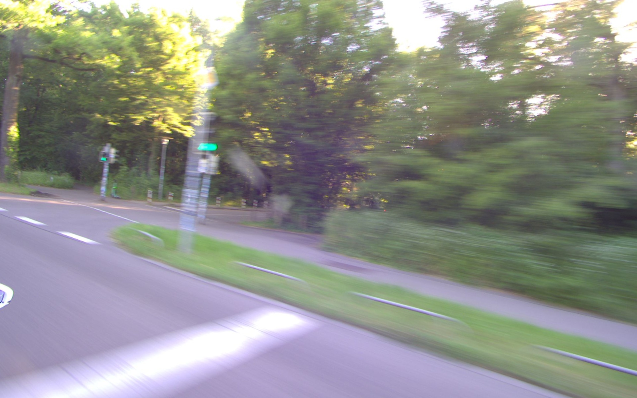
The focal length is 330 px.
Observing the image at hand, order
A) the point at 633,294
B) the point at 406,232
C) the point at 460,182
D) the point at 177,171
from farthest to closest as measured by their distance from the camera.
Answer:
the point at 177,171, the point at 406,232, the point at 460,182, the point at 633,294

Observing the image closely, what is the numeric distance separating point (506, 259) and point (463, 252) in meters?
0.94

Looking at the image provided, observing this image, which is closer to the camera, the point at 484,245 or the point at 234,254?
the point at 234,254

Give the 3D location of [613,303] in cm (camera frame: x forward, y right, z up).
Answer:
(639, 573, -180)

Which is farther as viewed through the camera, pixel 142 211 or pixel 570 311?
pixel 142 211

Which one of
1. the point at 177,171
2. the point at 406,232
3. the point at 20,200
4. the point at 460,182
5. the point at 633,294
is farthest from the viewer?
the point at 177,171

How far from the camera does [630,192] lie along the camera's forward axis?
8654 millimetres

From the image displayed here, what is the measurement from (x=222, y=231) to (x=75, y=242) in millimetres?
5888

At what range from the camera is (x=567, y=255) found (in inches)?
314

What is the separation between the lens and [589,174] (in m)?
10.1

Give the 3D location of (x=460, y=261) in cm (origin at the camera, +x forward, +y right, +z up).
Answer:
(840, 360, -133)

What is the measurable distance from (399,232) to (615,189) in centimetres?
554

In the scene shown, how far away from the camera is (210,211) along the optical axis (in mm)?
22887

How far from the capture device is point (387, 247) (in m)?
9.42

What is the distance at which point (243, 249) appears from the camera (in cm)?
817

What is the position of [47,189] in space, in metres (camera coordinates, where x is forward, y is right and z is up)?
(22.15, -18.46, 1.23)

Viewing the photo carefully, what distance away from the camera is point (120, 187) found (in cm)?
2293

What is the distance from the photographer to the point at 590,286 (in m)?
6.94

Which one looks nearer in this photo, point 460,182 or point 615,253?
point 615,253

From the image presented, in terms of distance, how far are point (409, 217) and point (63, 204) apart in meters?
15.0

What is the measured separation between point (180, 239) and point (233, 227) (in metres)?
6.17

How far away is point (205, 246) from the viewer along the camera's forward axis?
8.24 meters

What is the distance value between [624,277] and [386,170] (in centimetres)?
602
